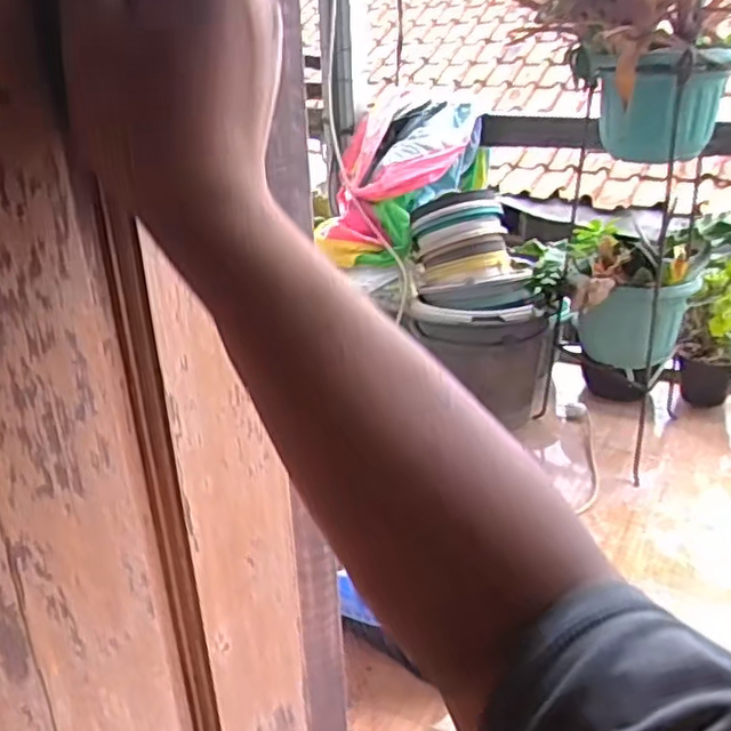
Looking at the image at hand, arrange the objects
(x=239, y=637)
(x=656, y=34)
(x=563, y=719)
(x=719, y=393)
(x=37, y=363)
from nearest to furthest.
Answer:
1. (x=563, y=719)
2. (x=37, y=363)
3. (x=239, y=637)
4. (x=656, y=34)
5. (x=719, y=393)

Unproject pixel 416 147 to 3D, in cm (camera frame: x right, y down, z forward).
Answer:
(11.7, -50.3, 170.1)

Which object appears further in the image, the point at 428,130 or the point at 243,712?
the point at 428,130

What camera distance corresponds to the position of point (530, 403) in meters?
1.670

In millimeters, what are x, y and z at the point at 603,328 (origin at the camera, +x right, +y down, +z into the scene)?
(486, -76, 1502)

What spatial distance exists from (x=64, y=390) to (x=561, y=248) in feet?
4.374

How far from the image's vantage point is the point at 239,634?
0.477 meters

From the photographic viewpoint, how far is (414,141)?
1706 mm

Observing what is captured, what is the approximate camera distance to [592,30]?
4.502 ft

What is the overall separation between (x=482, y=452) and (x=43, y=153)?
0.700ft

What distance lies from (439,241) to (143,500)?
1322mm

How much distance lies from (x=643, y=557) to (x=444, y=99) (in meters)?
1.111

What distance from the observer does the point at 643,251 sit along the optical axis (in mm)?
1328

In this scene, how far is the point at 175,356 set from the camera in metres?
0.376

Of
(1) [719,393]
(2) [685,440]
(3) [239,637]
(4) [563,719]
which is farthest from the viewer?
(1) [719,393]

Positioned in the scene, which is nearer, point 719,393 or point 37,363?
point 37,363

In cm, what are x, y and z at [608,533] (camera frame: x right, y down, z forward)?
(42.8, 29.7, 129.8)

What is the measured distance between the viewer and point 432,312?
1.575 m

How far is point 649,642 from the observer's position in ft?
0.872

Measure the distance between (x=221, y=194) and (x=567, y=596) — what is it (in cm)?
20.7

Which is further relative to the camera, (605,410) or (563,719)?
(605,410)

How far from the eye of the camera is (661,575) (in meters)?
1.236

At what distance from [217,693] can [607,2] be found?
1.392 metres
